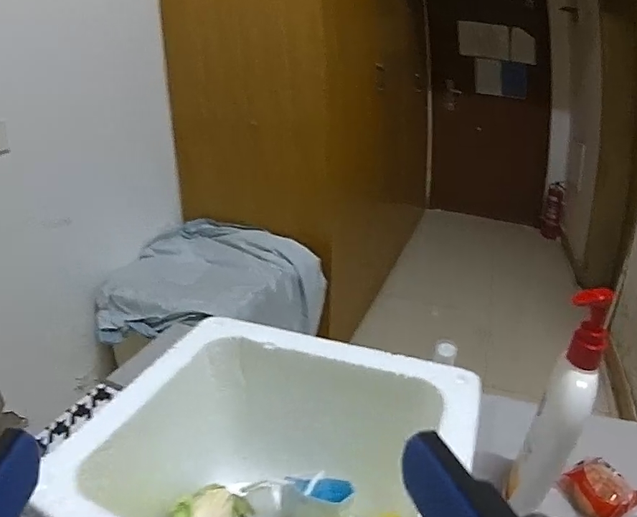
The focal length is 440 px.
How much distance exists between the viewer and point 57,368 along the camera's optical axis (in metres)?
1.118

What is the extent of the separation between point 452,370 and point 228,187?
1.360m

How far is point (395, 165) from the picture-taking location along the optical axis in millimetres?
2345

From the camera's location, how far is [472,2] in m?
3.024

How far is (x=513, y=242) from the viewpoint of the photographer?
314.7cm

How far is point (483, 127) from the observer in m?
3.395

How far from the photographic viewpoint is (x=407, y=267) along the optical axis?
2653 millimetres

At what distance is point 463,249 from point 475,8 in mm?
1991

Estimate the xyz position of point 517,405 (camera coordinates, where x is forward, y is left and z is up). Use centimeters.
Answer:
(43.8, -23.0, -15.3)

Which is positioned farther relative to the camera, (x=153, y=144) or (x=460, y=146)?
(x=460, y=146)

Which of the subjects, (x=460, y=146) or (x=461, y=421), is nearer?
(x=461, y=421)

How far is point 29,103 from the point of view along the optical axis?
92.0 centimetres

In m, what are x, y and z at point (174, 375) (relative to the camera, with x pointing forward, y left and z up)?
(0.228, 0.079, -0.065)

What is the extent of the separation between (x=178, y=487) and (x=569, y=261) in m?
3.214

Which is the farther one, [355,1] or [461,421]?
[355,1]

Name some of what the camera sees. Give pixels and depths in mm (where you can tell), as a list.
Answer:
- red packet (599, 489)
- white foam box (147, 450): 207 mm

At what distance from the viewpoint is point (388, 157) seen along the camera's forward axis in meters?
2.165

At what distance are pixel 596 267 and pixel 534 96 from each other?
1.524 m
